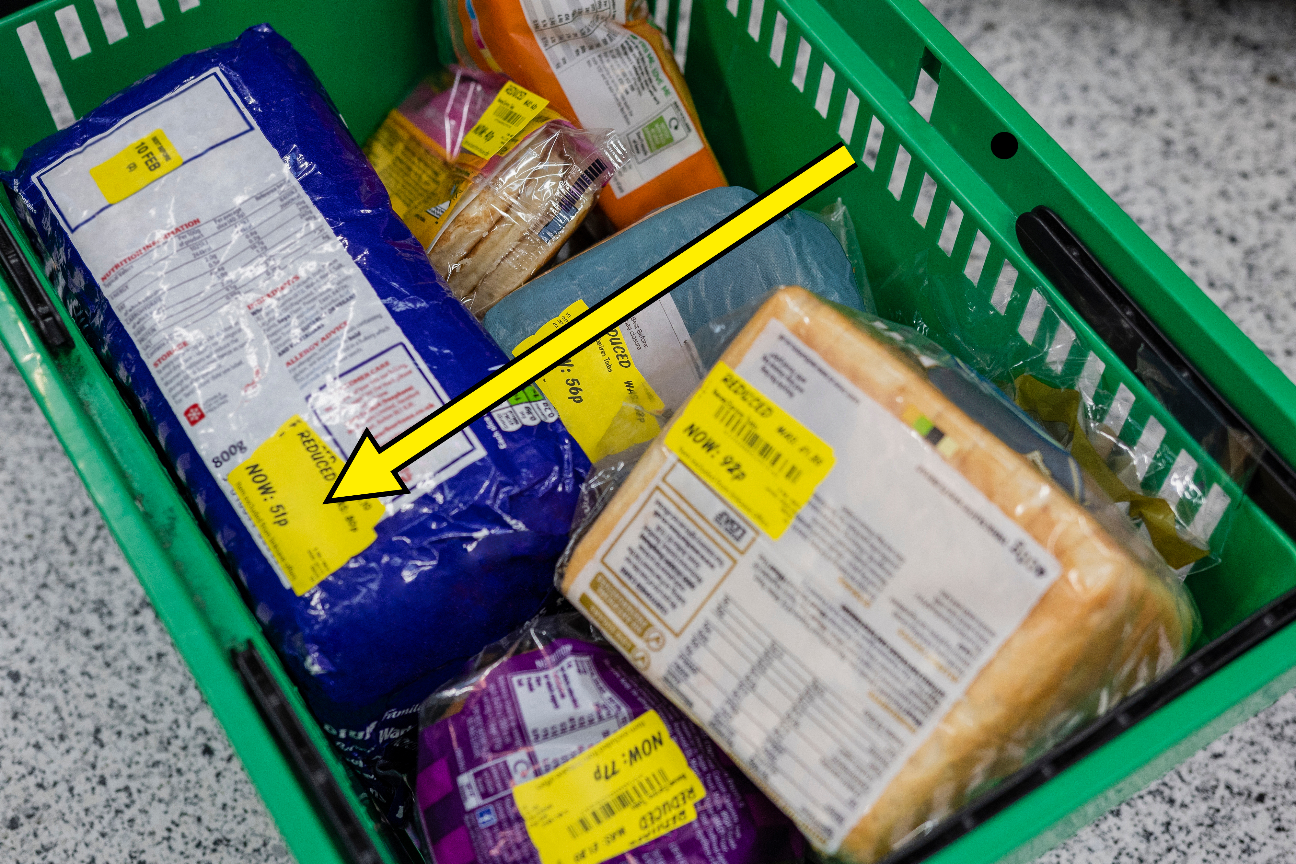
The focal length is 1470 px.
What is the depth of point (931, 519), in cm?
50.2
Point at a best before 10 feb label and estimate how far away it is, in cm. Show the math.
Position in the image: (136, 166)
Endpoints: (99, 188), (174, 145)
Apparent span = sqrt((174 - 99)^2 + (188 - 145)^2) = 86 px
True span: about 3.5 cm
Distance = focal length * true span / apparent span = 1470 * 3.5 / 86 = 59.8 cm
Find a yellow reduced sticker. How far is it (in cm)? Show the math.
Position in the image: (300, 508)
Endpoints: (269, 439), (336, 569)
Apparent span = sqrt((336 - 269)^2 + (569 - 439)^2) = 146 px
True span: about 5.6 cm
Distance = focal length * true span / apparent span = 1470 * 5.6 / 146 = 56.4 cm
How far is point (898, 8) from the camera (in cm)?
62.4
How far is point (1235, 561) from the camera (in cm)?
57.7
